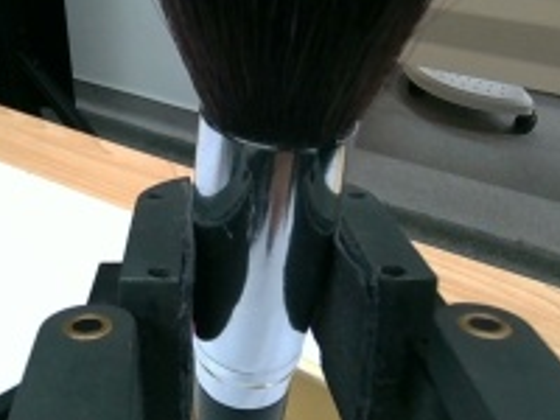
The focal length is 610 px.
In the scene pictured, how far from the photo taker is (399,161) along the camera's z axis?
1625 millimetres

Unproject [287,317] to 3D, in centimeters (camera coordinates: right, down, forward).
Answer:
(0.1, 1.6, 9.3)

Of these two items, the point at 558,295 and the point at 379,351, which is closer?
the point at 379,351

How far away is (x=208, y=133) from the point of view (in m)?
0.082

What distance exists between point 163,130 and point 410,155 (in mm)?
666

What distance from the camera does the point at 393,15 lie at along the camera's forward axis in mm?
69

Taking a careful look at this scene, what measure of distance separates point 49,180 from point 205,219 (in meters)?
0.404

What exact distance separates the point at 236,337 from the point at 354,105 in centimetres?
4.0

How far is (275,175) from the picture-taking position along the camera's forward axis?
0.080 meters

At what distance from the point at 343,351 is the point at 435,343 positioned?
0.051 feet

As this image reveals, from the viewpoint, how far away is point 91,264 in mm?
380

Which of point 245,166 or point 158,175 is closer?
point 245,166

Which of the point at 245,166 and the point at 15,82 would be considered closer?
the point at 245,166

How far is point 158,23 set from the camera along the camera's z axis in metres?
1.537

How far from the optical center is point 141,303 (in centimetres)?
7.2

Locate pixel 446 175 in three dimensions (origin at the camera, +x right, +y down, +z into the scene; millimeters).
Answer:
(409, -89, 1586)

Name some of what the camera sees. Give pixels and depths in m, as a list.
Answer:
- makeup brush [267,264]: 0.087 m

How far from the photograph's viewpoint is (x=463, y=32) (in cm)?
128.2
